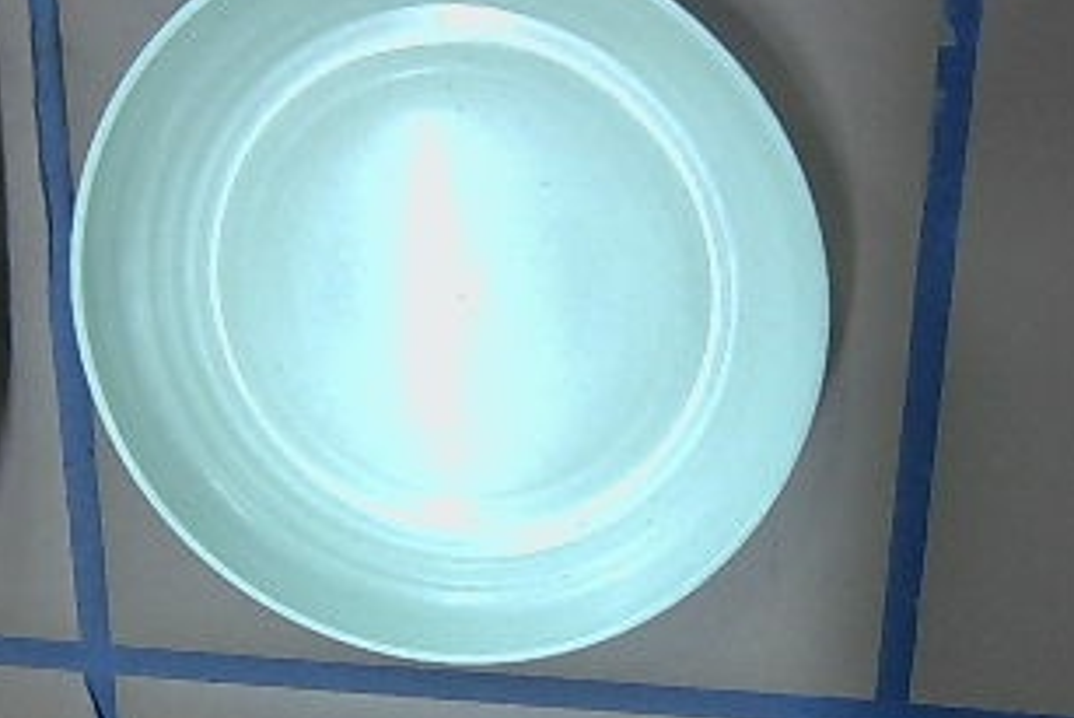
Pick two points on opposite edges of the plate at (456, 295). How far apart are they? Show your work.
Physical size ≈ 19.7 cm
Edges: (75, 288), (827, 288)
Apparent size = 827 − 75 = 752 px
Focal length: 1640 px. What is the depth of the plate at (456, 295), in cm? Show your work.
Depth = focal length × physical size ÷ apparent size = 1640 × 19.7 ÷ 752 = 43.0 cm
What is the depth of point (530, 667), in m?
0.482
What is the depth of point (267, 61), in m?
0.416
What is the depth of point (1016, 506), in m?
0.452
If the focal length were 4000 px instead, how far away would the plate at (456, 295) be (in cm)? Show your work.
Depth = focal length × physical size ÷ apparent size = 4000 × 19.7 ÷ 752 = 104.8 cm
